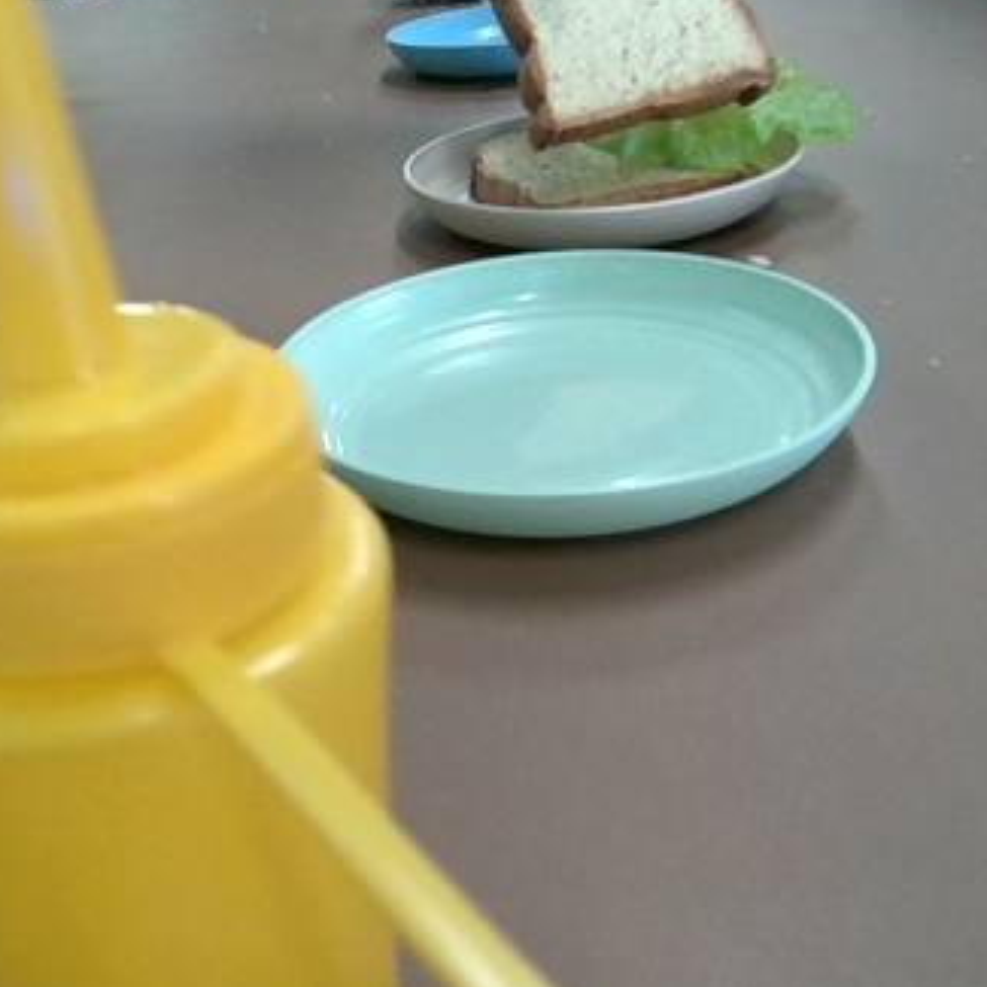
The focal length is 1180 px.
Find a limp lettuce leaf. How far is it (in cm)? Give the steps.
Pixel: (742, 138)
Edges: (644, 165), (839, 88)
Size in pixels = √((839 - 644)² + (165 - 88)²) = 210 px
Actual size ≈ 10.3 cm
Depth = focal length × actual size / size in pixels = 1180 × 10.3 / 210 = 57.9 cm
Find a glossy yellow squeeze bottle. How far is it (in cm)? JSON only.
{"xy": [80, 490], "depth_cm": 7.5}
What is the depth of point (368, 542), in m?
0.092
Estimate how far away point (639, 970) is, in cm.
22.2
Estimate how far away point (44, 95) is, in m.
0.075
